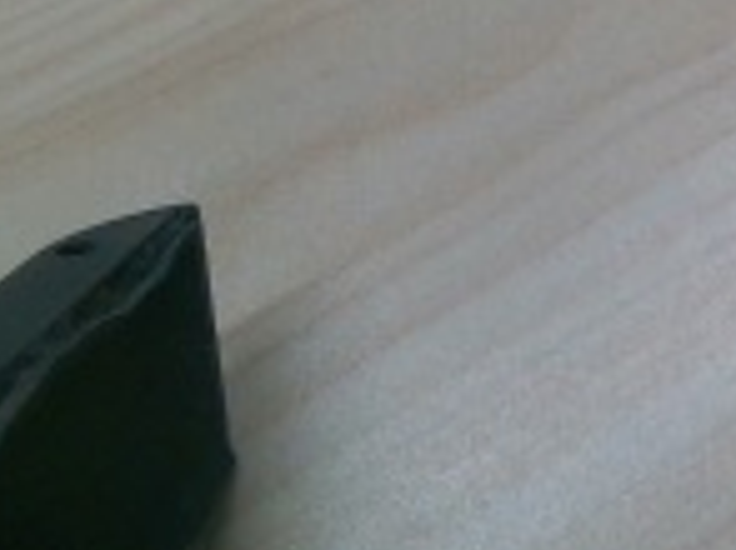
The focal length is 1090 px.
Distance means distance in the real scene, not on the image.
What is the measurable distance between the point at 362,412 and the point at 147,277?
32 mm

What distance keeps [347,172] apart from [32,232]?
0.03 metres

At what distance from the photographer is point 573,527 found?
0.320 ft

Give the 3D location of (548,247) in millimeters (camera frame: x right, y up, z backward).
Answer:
(18, 3, -108)

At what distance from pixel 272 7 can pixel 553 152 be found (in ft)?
0.12

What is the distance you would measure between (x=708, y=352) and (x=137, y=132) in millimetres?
65

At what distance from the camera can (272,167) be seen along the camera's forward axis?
0.12 metres

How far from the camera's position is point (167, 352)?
0.08m

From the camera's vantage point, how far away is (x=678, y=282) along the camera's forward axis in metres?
0.10

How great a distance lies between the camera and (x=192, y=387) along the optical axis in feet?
0.28

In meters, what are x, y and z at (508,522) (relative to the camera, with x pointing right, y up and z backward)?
(0.013, -0.022, -0.099)

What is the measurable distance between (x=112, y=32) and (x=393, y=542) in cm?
6.6

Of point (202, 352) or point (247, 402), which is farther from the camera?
point (247, 402)

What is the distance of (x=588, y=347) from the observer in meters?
0.10

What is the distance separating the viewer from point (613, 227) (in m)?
0.11

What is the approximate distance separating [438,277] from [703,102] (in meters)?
0.03

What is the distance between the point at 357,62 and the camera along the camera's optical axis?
0.12 metres

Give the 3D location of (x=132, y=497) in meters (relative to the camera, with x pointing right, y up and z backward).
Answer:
(-0.015, -0.015, -0.079)

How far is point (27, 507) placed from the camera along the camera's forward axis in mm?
68
